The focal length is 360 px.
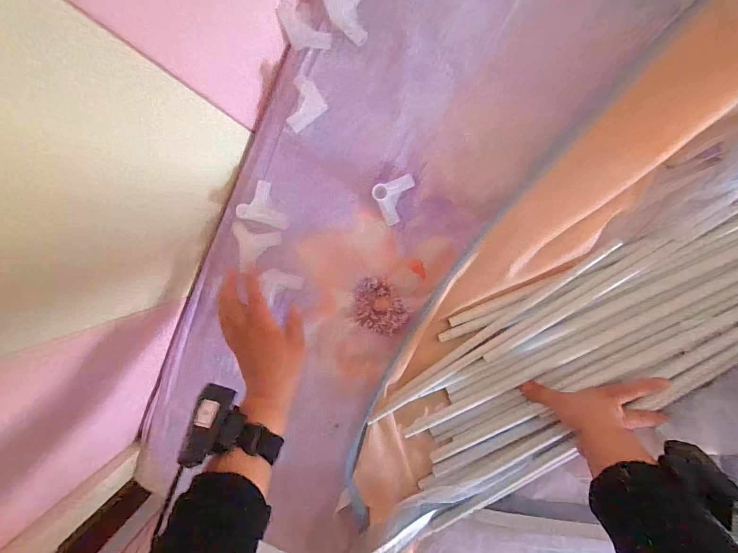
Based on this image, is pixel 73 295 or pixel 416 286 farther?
pixel 416 286

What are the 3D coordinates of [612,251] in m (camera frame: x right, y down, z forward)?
(0.294, -0.030, 0.433)

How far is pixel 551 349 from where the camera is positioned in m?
0.467

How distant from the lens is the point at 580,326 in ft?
1.519

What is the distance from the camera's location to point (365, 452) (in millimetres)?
501

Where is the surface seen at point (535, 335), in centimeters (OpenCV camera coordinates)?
(21.4, 7.6, 46.1)

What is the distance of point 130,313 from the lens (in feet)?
1.291

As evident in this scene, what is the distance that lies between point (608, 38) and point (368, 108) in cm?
29.3

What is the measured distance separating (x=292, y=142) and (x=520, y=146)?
0.938ft

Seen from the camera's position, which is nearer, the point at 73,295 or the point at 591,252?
the point at 73,295

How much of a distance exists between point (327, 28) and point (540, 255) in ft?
1.264

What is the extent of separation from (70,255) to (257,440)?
24.0cm

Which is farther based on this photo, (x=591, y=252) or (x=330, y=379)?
(x=330, y=379)

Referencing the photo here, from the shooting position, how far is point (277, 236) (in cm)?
47.6

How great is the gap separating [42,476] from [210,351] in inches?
7.97

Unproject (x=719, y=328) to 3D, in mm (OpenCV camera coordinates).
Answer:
(436, 65, 446)

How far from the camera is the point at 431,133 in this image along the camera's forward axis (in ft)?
1.490

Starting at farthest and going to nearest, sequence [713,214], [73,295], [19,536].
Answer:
[713,214], [19,536], [73,295]

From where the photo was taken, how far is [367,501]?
500 mm

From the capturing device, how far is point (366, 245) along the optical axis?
18.63 inches

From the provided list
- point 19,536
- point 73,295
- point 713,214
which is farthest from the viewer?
point 713,214

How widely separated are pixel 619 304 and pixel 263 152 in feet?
1.635

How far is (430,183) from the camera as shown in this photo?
46.0 cm
